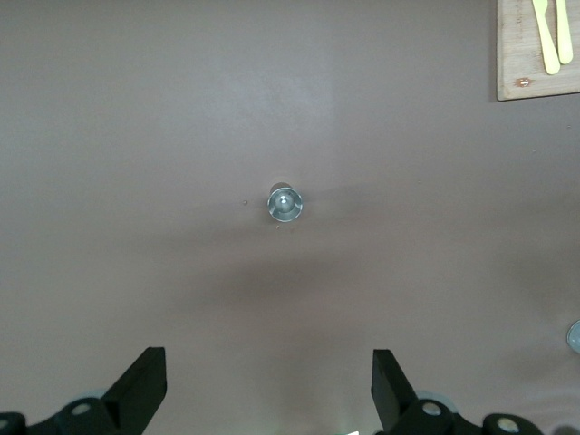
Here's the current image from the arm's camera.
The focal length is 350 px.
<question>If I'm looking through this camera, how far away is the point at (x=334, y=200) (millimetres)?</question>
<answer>608</answer>
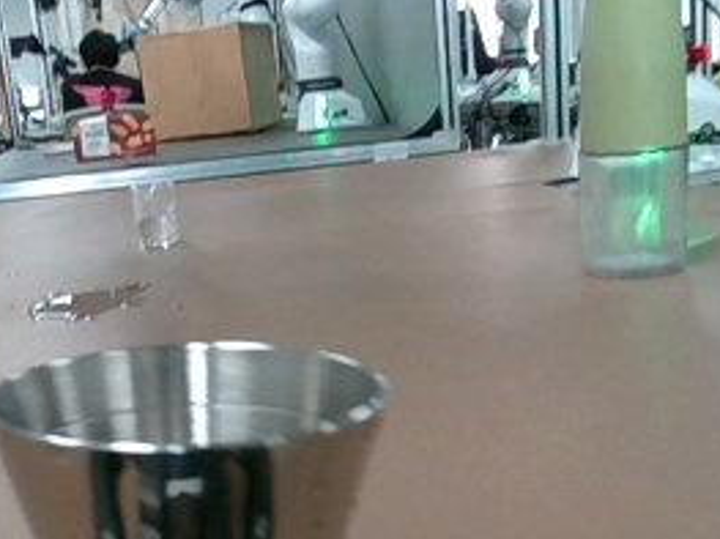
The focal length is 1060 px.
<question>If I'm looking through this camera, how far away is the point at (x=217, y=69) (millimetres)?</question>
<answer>3409</answer>
